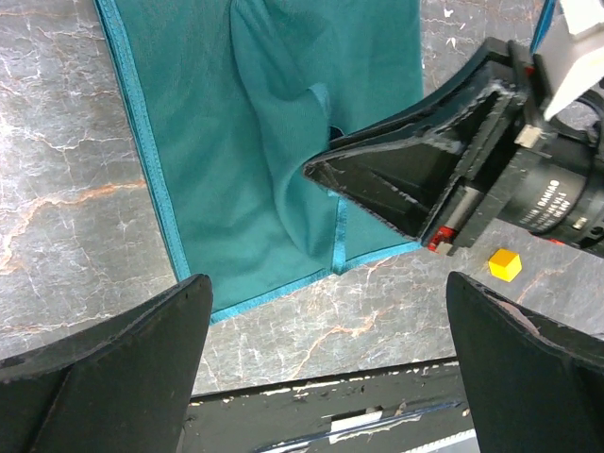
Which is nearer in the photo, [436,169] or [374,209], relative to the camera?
[436,169]

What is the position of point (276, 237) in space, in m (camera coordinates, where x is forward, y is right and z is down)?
(0.325, -0.020, 0.009)

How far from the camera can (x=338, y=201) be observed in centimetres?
34.1

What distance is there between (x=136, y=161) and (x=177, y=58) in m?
0.069

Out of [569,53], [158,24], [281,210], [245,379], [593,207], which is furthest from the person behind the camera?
[245,379]

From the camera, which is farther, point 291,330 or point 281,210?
point 291,330

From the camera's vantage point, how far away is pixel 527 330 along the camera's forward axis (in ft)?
0.281

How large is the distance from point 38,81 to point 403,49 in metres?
0.261

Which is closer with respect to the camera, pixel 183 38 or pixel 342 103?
pixel 183 38

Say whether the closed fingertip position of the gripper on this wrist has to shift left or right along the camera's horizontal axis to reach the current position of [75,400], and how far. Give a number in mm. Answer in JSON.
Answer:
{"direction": "left", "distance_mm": 48}

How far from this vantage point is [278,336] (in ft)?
1.159

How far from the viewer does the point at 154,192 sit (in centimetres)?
27.2

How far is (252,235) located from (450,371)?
13.33 inches

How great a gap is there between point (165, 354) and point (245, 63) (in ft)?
0.728

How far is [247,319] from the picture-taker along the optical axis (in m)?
0.333

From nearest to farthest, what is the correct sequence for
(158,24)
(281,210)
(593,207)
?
1. (593,207)
2. (158,24)
3. (281,210)

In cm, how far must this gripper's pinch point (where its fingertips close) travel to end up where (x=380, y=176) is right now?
9.7

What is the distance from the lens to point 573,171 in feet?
0.601

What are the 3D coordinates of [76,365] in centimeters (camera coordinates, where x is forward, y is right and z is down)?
(7.3, -3.9, 2.4)

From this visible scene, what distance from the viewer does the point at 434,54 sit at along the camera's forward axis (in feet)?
1.165

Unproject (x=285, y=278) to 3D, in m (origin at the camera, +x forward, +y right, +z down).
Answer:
(0.339, -0.013, 0.043)

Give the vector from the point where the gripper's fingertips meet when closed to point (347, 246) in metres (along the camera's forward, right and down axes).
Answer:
(0.212, 0.032, -0.001)

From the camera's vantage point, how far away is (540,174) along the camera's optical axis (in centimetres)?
18.4

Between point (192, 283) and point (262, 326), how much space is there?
22.1cm

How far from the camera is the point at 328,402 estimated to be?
15.89 inches

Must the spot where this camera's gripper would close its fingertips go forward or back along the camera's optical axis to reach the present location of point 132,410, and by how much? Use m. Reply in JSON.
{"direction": "back", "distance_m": 0.057}

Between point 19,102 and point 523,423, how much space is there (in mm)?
267
